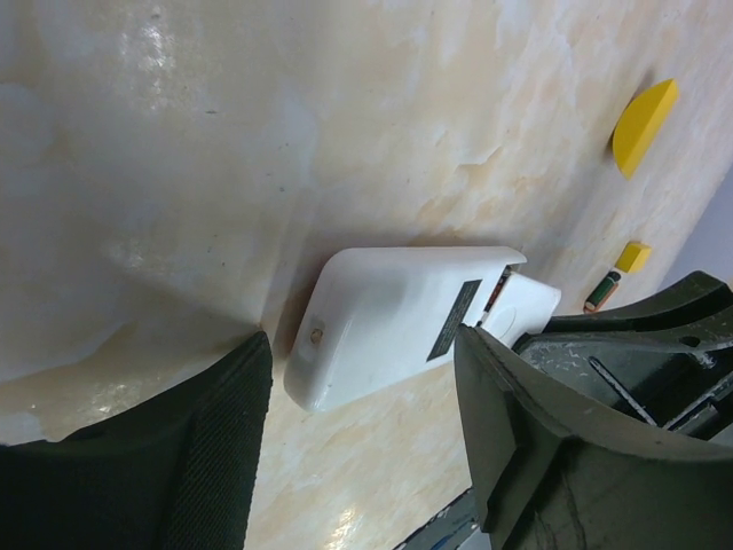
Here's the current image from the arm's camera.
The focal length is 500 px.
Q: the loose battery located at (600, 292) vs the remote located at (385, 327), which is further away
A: The loose battery is farther.
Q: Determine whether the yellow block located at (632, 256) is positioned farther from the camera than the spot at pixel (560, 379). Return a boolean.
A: true
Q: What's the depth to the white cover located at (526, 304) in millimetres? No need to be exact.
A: About 228 mm from the camera.
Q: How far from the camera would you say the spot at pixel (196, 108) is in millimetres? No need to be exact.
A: Somewhere near 100 mm.
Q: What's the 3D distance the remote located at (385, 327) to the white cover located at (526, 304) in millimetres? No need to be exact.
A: Around 96 mm.
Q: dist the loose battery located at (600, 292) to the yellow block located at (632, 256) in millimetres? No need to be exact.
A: Best guess: 45 mm.
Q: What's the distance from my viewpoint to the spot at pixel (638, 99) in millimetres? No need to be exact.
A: That's 267 mm.
